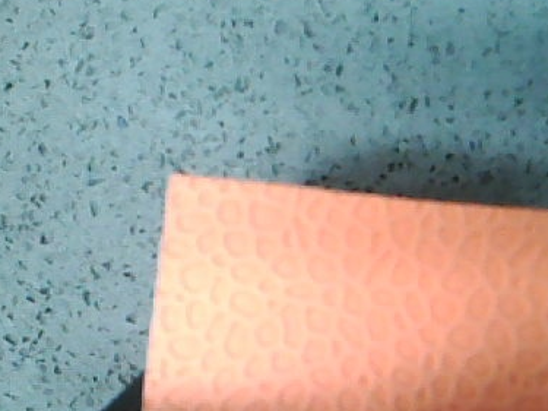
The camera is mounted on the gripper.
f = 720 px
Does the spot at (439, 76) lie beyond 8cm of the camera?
Yes.
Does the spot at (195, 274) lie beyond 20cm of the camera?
No.
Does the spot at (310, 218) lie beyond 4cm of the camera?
Yes.
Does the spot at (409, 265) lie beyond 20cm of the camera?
No.
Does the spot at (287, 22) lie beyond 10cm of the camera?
Yes.
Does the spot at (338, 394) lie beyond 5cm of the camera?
Yes.
